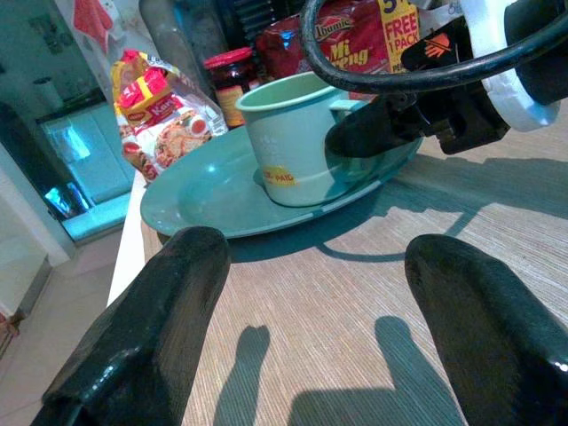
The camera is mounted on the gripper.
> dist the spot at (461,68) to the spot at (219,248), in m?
0.079 m.
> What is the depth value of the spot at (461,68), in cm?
9.3 cm.
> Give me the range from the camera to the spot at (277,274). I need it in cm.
21.0 cm.
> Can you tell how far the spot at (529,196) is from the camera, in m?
0.202 m.
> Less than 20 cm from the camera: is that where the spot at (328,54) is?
No.
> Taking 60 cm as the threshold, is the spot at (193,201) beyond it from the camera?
No.
